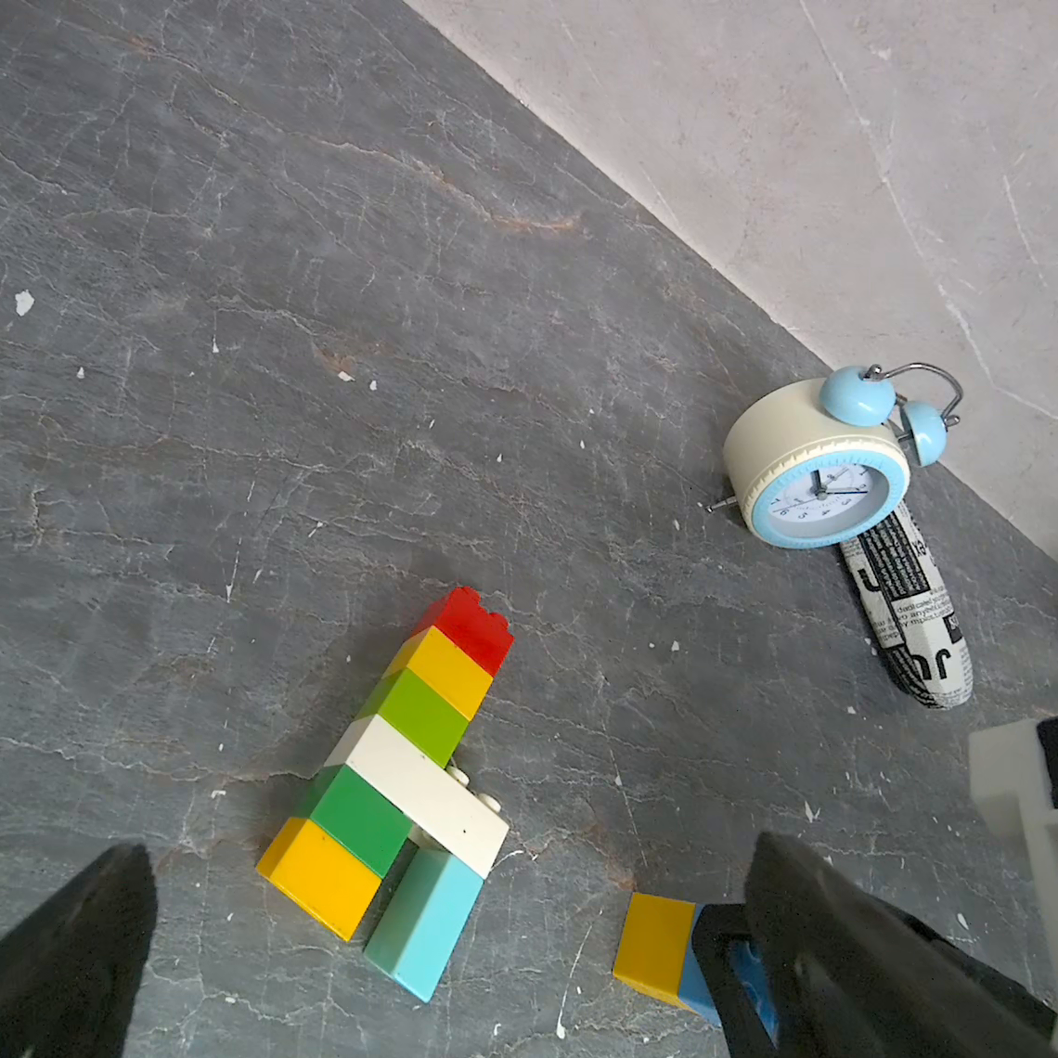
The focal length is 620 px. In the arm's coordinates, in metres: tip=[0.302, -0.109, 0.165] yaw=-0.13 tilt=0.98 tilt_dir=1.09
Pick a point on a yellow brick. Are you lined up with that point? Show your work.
Yellow brick: at (309, 868)
Where the gripper would land if lowered straight down: (276, 861)
Gap right in the image: about 0.010 m
Gap up in the image: about -0.002 m
Image right, in the arm's axes = (cos(yaw), sin(yaw)) = (cos(-0.13), sin(-0.13)) = (0.992, -0.130)
Image up, in the arm's axes = (-sin(yaw), cos(yaw)) = (0.130, 0.992)
Move = gap right * image right + gap up * image up = 0.010 * (0.992, -0.130) + (-0.002) * (0.130, 0.992) = (0.010, -0.003) m
New position = tip + move = (0.302, -0.109) + (0.010, -0.003) = (0.312, -0.112) m
Length of the move = sqrt(0.010^2 + (-0.003)^2) = 0.010 m
Lined up (within 0.02 m)? 0.010 < 0.02, so yes
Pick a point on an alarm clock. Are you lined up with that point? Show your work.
Alarm clock: at (817, 450)
Where the gripper would land if lowered straight down: (276, 861)
Gap right in the image: about 0.242 m
Gap up in the image: about 0.174 m
Image right, in the arm's axes = (cos(yaw), sin(yaw)) = (cos(-0.13), sin(-0.13)) = (0.992, -0.130)
Image up, in the arm's axes = (-sin(yaw), cos(yaw)) = (0.130, 0.992)
Move = gap right * image right + gap up * image up = 0.242 * (0.992, -0.130) + 0.174 * (0.130, 0.992) = (0.263, 0.141) m
New position = tip + move = (0.302, -0.109) + (0.263, 0.141) = (0.565, 0.032) m
Length of the move = sqrt(0.263^2 + 0.141^2) = 0.298 m
Lined up (within 0.02 m)? 0.298 >= 0.02, so no
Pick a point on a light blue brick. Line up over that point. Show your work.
Light blue brick: at (420, 925)
Where the gripper would land if lowered straight down: (276, 861)
Gap right in the image: about 0.048 m
Gap up in the image: about -0.019 m
Image right, in the arm's axes = (cos(yaw), sin(yaw)) = (cos(-0.13), sin(-0.13)) = (0.992, -0.130)
Image up, in the arm's axes = (-sin(yaw), cos(yaw)) = (0.130, 0.992)
Move = gap right * image right + gap up * image up = 0.048 * (0.992, -0.130) + (-0.019) * (0.130, 0.992) = (0.045, -0.025) m
New position = tip + move = (0.302, -0.109) + (0.045, -0.025) = (0.347, -0.134) m
Length of the move = sqrt(0.045^2 + (-0.025)^2) = 0.051 m
Lined up to begin with (within 0.02 m)? 0.051 >= 0.02, so no
